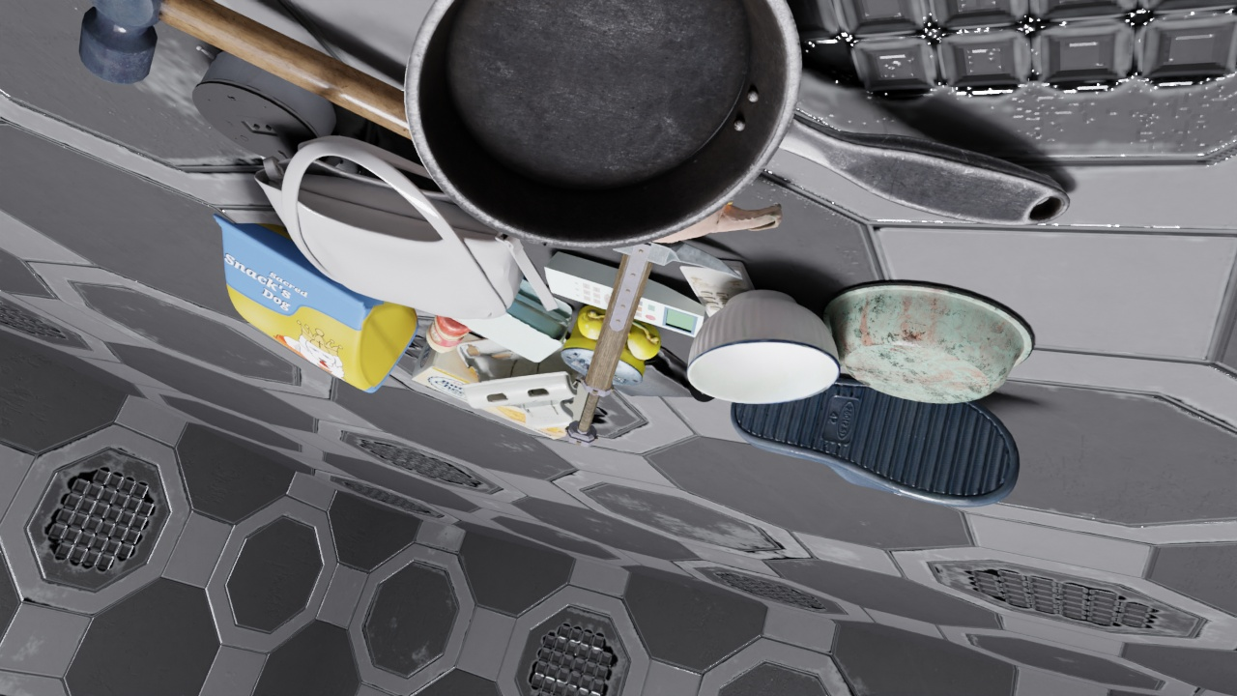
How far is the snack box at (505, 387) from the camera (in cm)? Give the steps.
Edge pixels: (421, 356), (572, 416)
Real size ≈ 20.2 cm
Size in the image = sqrt((572 - 421)^2 + (416 - 356)^2) = 162 px
Focal length ≈ 890 px
Distance from the camera = focal length * real size / size in the image = 890 * 20.2 / 162 = 111.0 cm
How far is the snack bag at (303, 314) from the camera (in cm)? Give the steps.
Edge pixels: (213, 216), (412, 337)
Real size ≈ 22.5 cm
Size in the image = sqrt((412 - 213)^2 + (337 - 216)^2) = 233 px
Distance from the camera = focal length * real size / size in the image = 890 * 22.5 / 233 = 85.9 cm
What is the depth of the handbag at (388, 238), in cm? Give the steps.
Edge pixels: (321, 137), (553, 309)
Real size ≈ 20.8 cm
Size in the image = sqrt((553 - 321)^2 + (309 - 137)^2) = 289 px
Distance from the camera = focal length * real size / size in the image = 890 * 20.8 / 289 = 64.1 cm
